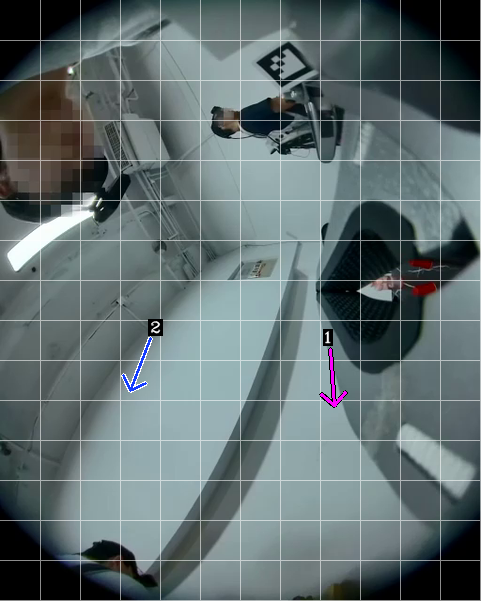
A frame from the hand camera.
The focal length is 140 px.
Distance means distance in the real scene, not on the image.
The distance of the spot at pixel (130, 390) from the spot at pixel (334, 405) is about 150 cm.
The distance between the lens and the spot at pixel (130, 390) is 89 cm.
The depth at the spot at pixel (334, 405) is 55 cm.
